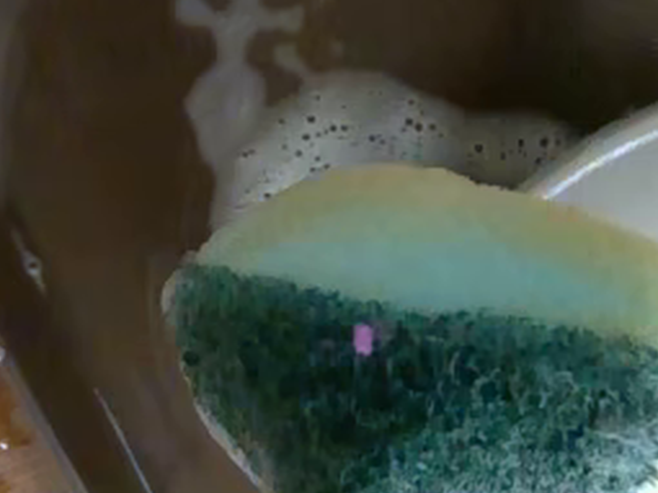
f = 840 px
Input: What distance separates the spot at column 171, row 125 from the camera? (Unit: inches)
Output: 8.0 in
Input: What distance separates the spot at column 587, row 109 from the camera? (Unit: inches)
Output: 8.9 in
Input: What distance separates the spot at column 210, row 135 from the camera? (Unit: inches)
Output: 8.1 in
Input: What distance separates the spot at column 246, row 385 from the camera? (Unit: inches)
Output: 3.2 in
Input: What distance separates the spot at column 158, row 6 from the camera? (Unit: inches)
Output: 7.7 in
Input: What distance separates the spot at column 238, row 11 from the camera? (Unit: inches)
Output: 7.8 in
